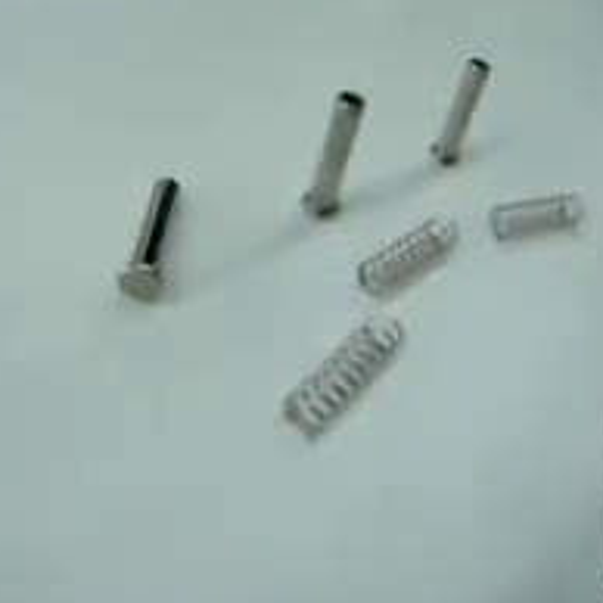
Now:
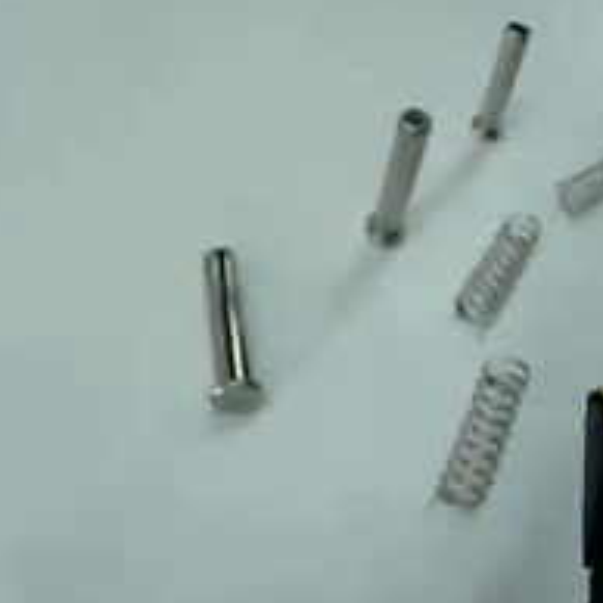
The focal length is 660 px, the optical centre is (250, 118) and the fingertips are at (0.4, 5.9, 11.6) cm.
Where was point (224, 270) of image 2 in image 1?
[168, 195]
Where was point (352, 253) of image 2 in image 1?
[286, 215]
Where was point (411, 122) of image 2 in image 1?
[347, 101]
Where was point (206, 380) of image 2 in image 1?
[122, 264]
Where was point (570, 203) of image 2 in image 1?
[500, 227]
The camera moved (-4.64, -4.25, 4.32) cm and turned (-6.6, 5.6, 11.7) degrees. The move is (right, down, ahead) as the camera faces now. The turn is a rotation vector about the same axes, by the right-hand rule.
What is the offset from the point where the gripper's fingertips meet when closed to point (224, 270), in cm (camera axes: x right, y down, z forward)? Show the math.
In image 1: (168, 195)
Lens distortion: small
With the camera's turn undone = (168, 195) rotated by (6.6, -5.6, -11.7) degrees = (113, 141)
Parallax in y = 141 - 270 = -129 px
Pixels from centre = 141 - 118 = 23 px
Depth = (focal length * move down - pixels from centre * move ahead) / parallax = (660 * (-4.25) - 23 * 4.32) / (-129) = (-2805 - 99.36) / (-129) = -2904.36 / (-129) = 22.5 cm
Right of the camera = (x - centre x) * depth / focal length = (224 - 250) * 22.5 / 660 = -0.9 cm
Down from the camera = (y - centre y) * depth / focal length = (270 - 118) * 22.5 / 660 = 5.2 cm
Offset = (right, down, depth) - fingertips = (-0.9, 5.2, 22.5) - (0.4, 5.9, 11.6) = (-1.3, -0.7, 10.9) cm
Between the fingers? no
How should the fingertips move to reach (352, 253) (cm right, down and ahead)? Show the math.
In image 1: (286, 215)
Lens distortion: small
With the camera's turn undone = (286, 215) rotated by (6.6, -5.6, -11.7) degrees = (233, 136)
Parallax in x = 233 - 352 = -119 px
Pixels from centre = 233 - 250 = -17 px
Depth = (focal length * move right - pixels from centre * move ahead) / parallax = (660 * (-4.64) - (-17) * 4.32) / (-119) = (-3062.4 - (-73.44)) / (-119) = -2988.96 / (-119) = 25.1 cm
Right of the camera: about 4.0 cm
Down from the camera: about 5.3 cm
Offset = (right, down, depth) - fingertips = (4.0, 5.3, 25.1) - (0.4, 5.9, 11.6) = (3.6, -0.6, 13.5) cm
Between the fingers? no
